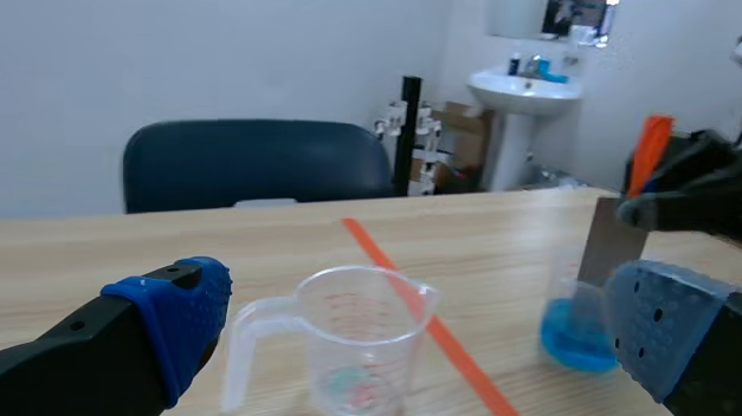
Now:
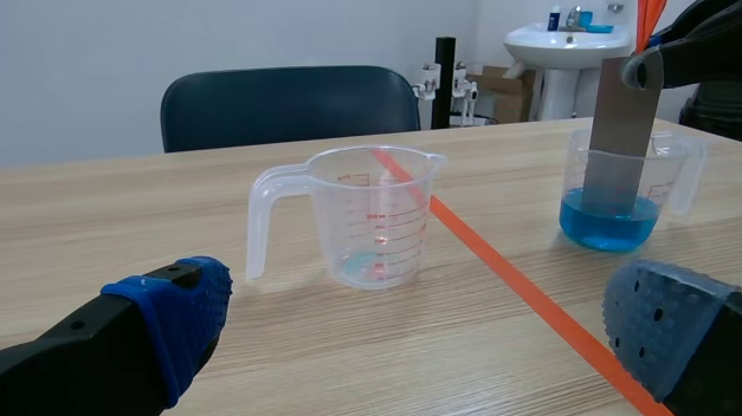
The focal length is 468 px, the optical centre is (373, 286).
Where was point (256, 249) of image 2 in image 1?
[236, 381]
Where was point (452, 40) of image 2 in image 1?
[418, 80]
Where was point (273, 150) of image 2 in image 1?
[245, 218]
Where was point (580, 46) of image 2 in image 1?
[538, 94]
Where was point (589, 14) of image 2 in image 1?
[547, 63]
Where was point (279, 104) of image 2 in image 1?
[250, 159]
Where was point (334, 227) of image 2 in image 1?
[323, 370]
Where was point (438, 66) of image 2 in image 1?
[404, 104]
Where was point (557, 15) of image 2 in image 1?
[518, 62]
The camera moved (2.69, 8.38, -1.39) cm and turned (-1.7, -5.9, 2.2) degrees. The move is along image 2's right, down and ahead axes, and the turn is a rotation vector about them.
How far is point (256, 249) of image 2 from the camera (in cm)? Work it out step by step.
In image 1: (236, 381)
Lens distortion: small
With the camera's turn undone = (236, 381) rotated by (1.7, 5.9, -2.2) degrees = (291, 369)
Shift in y = 369 − 249 = 120 px
Pixels from centre = 369 − 286 = 83 px
Depth = (focal length × move down − pixels from centre × move ahead) ÷ shift = (468 × 8.38 − 83 × (-1.39)) ÷ 120 = (3921.84 − (-115.37)) ÷ 120 = 4037.21 ÷ 120 = 33.6 cm
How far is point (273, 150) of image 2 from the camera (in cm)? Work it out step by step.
In image 1: (245, 218)
Lens distortion: small
With the camera's turn undone = (245, 218) rotated by (1.7, 5.9, -2.2) degrees = (292, 209)
Shift in y = 209 − 150 = 59 px
Pixels from centre = 209 − 286 = -77 px
Depth = (focal length × move down − pixels from centre × move ahead) ÷ shift = (468 × 8.38 − (-77) × (-1.39)) ÷ 59 = (3921.84 − 107.03) ÷ 59 = 3814.81 ÷ 59 = 64.7 cm
